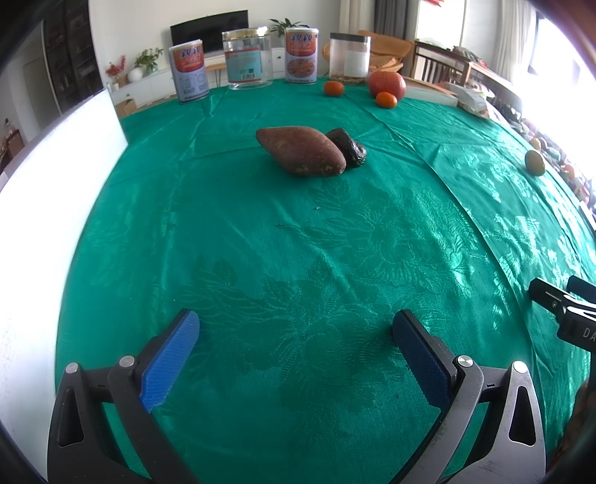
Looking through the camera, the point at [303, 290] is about 12.2 cm away.
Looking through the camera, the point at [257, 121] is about 24.8 cm away.
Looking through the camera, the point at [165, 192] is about 17.2 cm away.
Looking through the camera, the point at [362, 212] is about 15.6 cm away.
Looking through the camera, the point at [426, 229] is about 14.8 cm away.
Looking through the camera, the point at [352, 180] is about 17.8 cm away.
